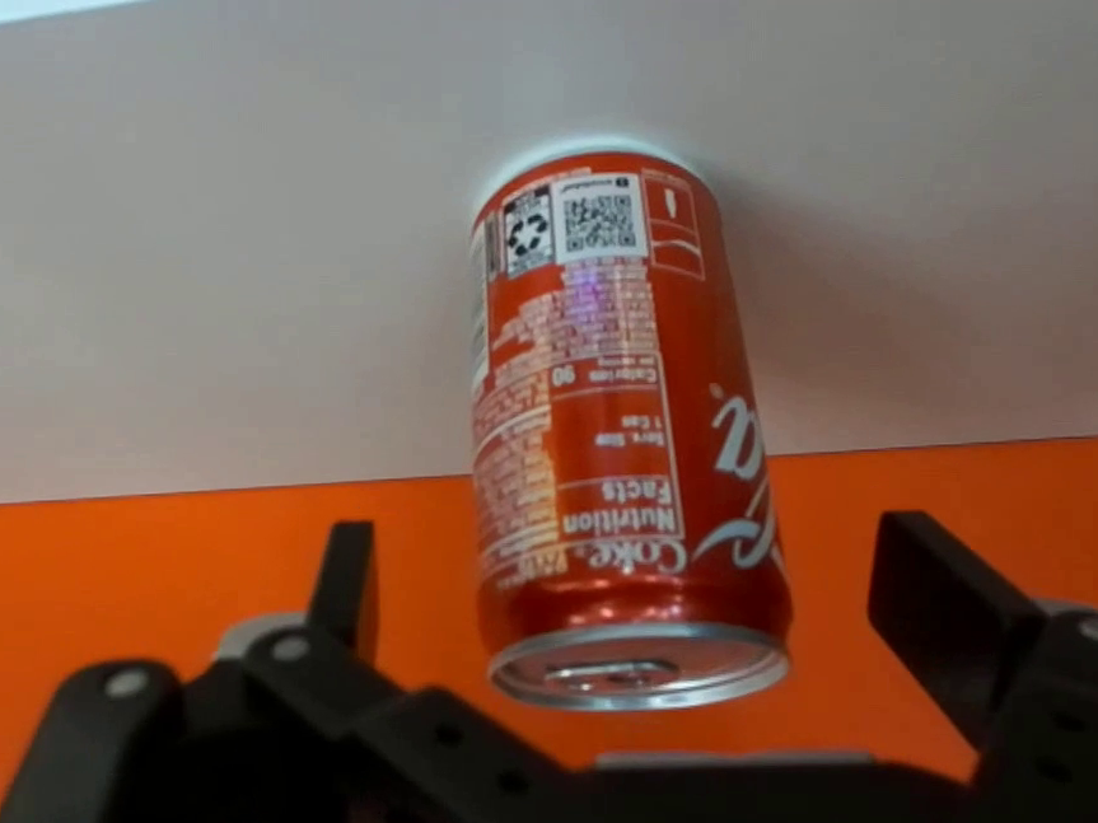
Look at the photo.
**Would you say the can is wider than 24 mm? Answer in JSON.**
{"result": true}

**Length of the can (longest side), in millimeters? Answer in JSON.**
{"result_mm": 116}

